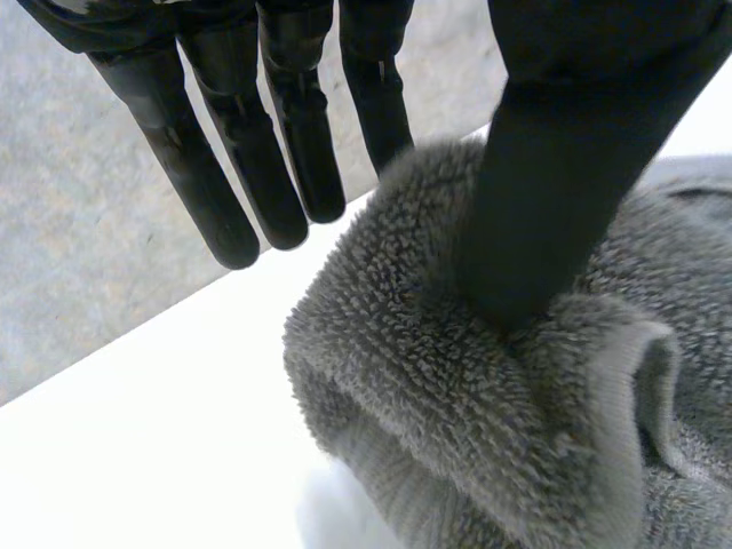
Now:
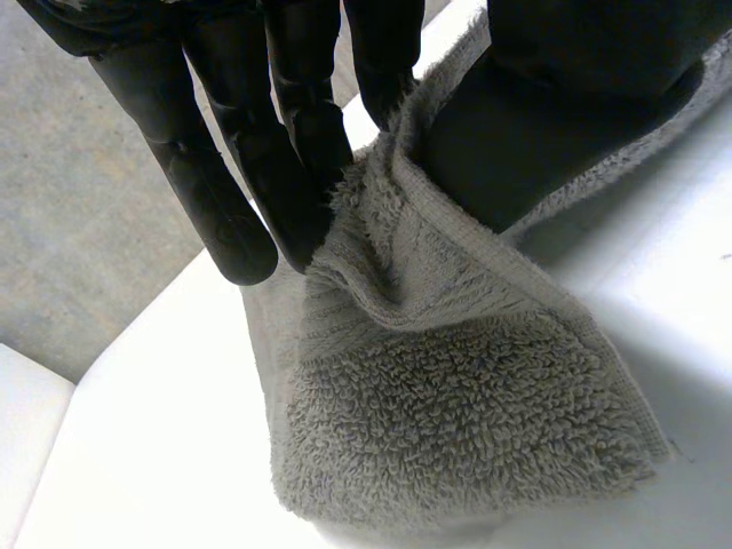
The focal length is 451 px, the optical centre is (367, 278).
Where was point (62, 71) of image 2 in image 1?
[31, 155]
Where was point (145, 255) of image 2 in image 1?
[60, 332]
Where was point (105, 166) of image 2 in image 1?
[45, 244]
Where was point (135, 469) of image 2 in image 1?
out of view
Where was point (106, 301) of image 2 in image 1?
[4, 369]
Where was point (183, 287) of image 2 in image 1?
[86, 375]
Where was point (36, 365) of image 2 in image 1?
out of view
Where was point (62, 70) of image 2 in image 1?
[31, 155]
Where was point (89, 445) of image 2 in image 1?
out of view
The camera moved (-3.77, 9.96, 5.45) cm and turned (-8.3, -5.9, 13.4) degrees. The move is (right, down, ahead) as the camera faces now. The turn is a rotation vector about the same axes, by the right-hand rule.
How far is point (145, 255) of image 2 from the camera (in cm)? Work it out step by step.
In image 1: (60, 332)
Lens distortion: small
Corrected for the turn = (60, 332) rotated by (8.3, 5.9, -13.4) degrees = (139, 325)
Disparity in y = 325 − 255 = 70 px
Pixels from centre = 325 − 278 = 47 px
Depth = (focal length × move down − pixels from centre × move ahead) / disparity = (451 × 9.96 − 47 × 5.45) / 70 = (4491.96 − 256.15) / 70 = 4235.81 / 70 = 60.5 cm
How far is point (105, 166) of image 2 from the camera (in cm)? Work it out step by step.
In image 1: (45, 244)
Lens distortion: small
Corrected for the turn = (45, 244) rotated by (8.3, 5.9, -13.4) degrees = (101, 249)
Disparity in y = 249 − 166 = 83 px
Pixels from centre = 249 − 278 = -29 px
Depth = (focal length × move down − pixels from centre × move ahead) / disparity = (451 × 9.96 − (-29) × 5.45) / 83 = (4491.96 − (-158.05)) / 83 = 4650.01 / 83 = 56.0 cm
